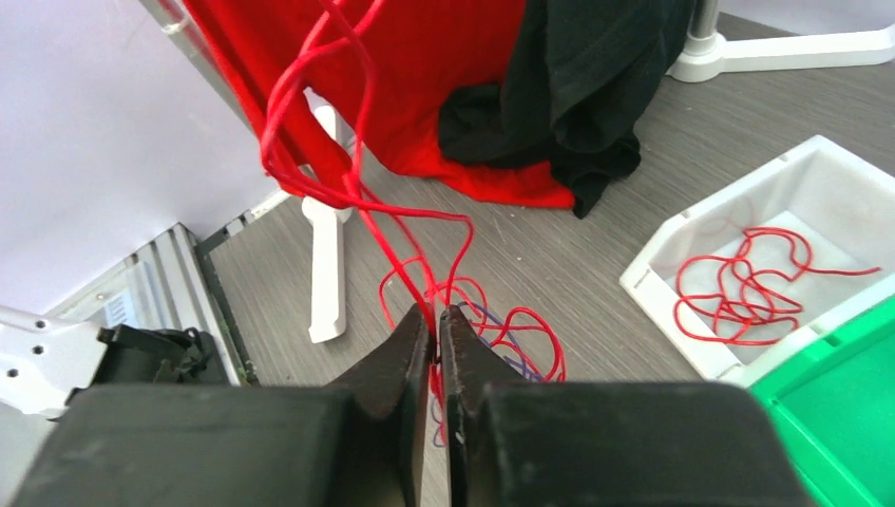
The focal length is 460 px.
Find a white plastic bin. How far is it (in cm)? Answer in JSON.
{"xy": [818, 194], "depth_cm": 36.6}
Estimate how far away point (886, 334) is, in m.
0.310
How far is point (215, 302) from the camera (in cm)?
55.2
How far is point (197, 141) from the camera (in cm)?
59.7
